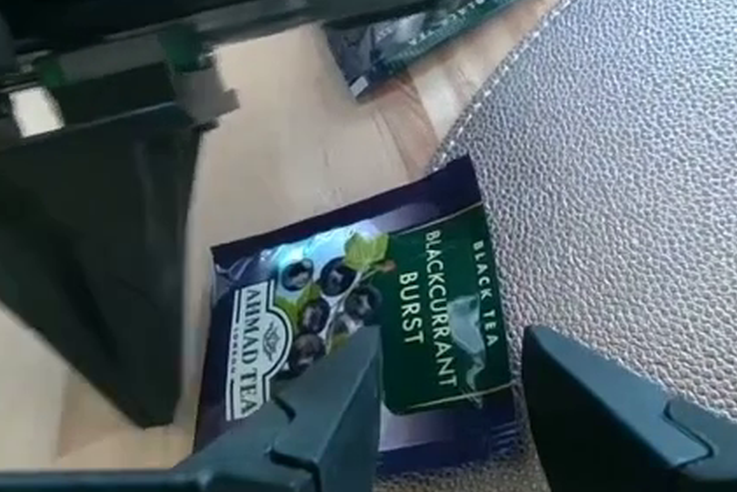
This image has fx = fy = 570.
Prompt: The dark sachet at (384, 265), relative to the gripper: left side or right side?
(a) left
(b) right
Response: (a)

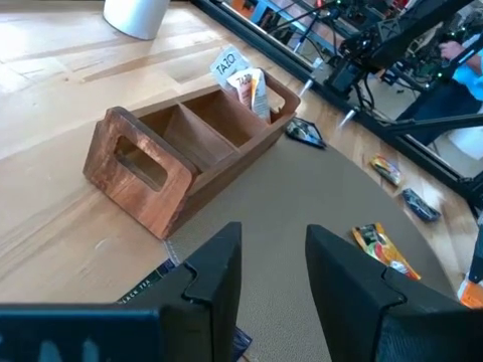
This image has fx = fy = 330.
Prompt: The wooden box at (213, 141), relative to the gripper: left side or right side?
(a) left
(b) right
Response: (a)

